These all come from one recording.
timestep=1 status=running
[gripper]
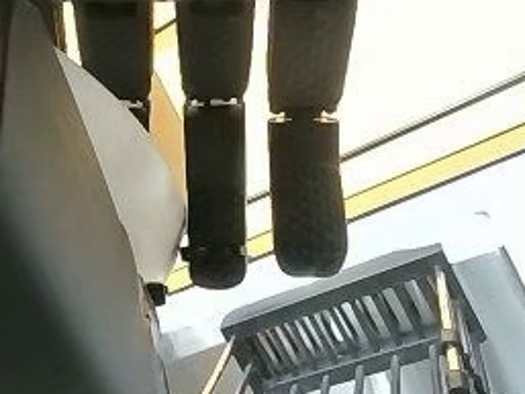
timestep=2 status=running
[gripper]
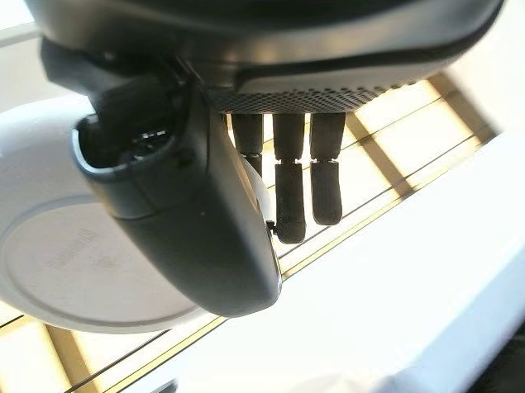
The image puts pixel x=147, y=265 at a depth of 6 in.
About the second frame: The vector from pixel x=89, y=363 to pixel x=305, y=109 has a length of 39 in.
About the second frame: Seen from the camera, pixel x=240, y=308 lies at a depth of 4 in.
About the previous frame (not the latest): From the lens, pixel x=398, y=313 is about 22 in away.
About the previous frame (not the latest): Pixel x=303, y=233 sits 6 in from the camera.
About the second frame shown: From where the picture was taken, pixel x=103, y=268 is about 6 in away.
